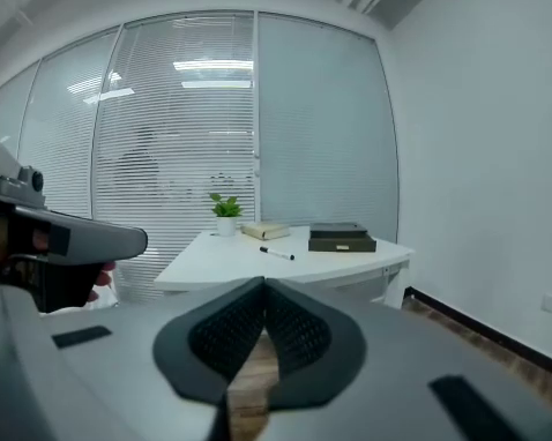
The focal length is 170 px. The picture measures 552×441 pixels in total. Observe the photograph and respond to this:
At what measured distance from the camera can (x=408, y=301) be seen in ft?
3.994

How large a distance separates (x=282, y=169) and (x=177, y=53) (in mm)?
1069

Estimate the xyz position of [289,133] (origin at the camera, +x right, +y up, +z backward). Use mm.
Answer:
(82, 525, -967)

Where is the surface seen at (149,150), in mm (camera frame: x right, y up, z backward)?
(-739, 386, -824)

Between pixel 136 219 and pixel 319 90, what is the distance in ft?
4.679

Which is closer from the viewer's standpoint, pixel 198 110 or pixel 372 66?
pixel 198 110

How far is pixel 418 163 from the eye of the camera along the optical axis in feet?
3.331

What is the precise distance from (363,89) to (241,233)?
1.340m

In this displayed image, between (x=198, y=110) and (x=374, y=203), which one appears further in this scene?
(x=374, y=203)

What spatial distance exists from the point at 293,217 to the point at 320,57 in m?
1.181

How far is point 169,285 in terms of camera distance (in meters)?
0.374

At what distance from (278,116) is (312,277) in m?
0.929

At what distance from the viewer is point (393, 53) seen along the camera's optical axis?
959mm

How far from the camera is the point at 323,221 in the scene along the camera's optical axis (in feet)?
3.565

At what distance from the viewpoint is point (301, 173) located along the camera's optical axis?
101.7 centimetres

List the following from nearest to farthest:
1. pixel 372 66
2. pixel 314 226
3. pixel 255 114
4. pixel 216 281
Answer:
pixel 216 281, pixel 314 226, pixel 255 114, pixel 372 66

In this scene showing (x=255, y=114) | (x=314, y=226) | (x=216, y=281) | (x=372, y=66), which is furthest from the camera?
(x=372, y=66)

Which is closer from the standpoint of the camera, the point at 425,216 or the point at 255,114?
the point at 255,114

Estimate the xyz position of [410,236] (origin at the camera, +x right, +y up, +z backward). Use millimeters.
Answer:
(1018, -146, -1149)

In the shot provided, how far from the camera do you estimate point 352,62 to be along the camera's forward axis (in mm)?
962

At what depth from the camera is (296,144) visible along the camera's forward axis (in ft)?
3.229

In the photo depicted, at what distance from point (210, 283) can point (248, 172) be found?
2.305ft

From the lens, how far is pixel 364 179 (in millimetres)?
1101
